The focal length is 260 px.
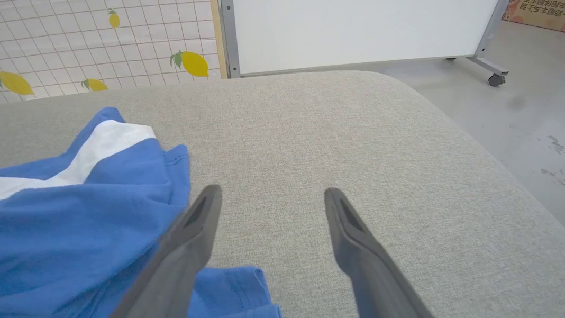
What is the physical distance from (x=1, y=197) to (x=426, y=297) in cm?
33.7

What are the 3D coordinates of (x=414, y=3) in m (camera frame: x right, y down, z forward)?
(0.526, -0.618, 1.084)

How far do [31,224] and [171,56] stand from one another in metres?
0.784

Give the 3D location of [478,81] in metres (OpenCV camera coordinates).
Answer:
(0.895, -0.352, 1.244)

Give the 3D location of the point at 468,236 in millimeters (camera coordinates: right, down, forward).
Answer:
(160, 67, 229)

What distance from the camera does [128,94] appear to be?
0.382 metres

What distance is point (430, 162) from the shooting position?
0.972 feet

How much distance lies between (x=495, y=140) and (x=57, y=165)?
1.174m

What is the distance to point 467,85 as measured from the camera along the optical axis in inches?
47.49

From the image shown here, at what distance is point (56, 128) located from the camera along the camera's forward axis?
30.2cm

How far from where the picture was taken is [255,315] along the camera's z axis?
13.9cm

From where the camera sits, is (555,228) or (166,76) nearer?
(555,228)

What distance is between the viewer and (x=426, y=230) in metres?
0.228

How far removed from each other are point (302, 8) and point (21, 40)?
925mm

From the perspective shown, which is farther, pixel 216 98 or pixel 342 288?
pixel 216 98

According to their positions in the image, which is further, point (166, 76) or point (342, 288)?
point (166, 76)

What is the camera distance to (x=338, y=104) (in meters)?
0.373

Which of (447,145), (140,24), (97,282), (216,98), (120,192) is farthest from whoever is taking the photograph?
(140,24)

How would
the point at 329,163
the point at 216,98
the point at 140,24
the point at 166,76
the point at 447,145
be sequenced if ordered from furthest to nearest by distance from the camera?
the point at 166,76 > the point at 140,24 > the point at 216,98 > the point at 447,145 > the point at 329,163

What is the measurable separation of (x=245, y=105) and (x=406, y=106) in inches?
8.94

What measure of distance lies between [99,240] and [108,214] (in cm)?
1.9

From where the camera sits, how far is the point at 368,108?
0.373 metres

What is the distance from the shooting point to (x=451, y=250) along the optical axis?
217 mm
